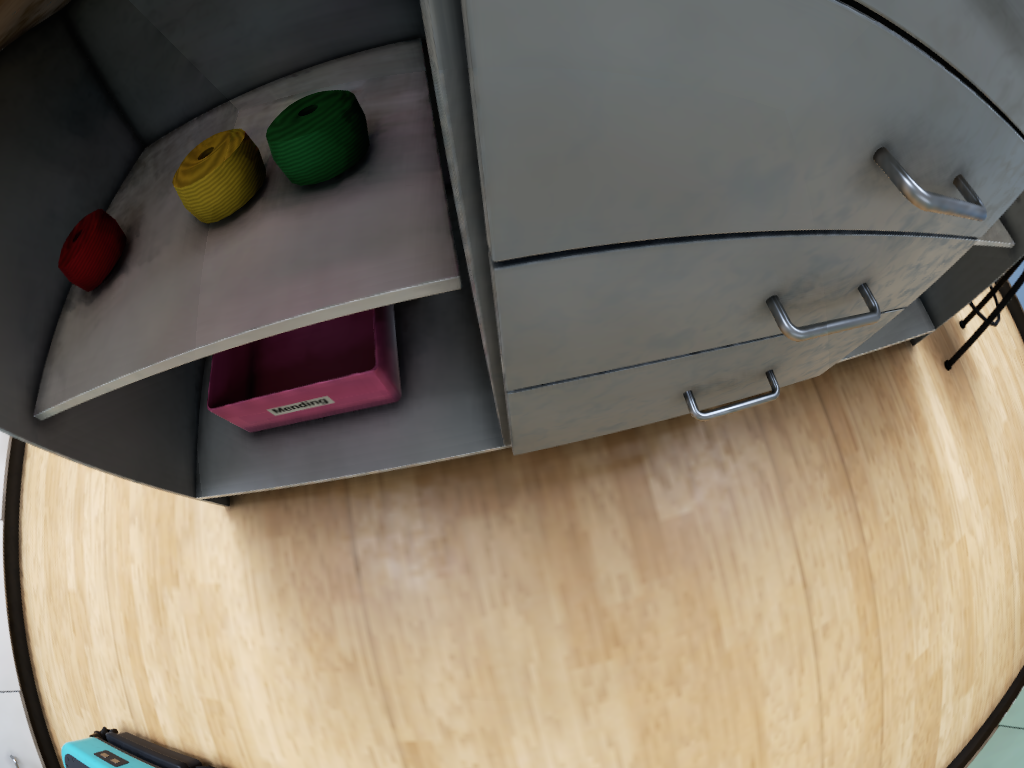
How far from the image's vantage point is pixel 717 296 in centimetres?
26.3

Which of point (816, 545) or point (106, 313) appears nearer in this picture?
point (106, 313)

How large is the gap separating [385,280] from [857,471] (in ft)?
3.147

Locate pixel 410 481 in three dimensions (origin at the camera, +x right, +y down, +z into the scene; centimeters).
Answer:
(-17.7, 17.0, 67.6)

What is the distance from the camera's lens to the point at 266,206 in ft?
1.037

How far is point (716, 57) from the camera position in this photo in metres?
0.097

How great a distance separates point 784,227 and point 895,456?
35.89 inches

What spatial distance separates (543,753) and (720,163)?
799mm

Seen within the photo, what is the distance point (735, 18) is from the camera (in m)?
0.081

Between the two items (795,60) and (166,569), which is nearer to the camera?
(795,60)

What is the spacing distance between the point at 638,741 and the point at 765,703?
0.257 m

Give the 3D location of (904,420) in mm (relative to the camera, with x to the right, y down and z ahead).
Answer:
(993, 92, 674)

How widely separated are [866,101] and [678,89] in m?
0.113

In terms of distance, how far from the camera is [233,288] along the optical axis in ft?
0.910

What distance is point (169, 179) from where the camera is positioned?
37.2 centimetres

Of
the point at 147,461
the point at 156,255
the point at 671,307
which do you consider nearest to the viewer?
the point at 671,307

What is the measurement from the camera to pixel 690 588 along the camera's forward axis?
586mm

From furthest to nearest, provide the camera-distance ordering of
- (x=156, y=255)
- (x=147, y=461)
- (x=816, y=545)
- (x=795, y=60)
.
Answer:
(x=816, y=545) > (x=147, y=461) > (x=156, y=255) > (x=795, y=60)

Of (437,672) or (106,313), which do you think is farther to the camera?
(437,672)

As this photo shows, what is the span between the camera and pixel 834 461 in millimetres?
654

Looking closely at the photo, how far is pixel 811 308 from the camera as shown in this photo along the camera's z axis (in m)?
0.317

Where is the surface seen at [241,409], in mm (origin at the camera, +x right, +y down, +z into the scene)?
(-409, 39, 515)

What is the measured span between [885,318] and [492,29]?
2.074 ft
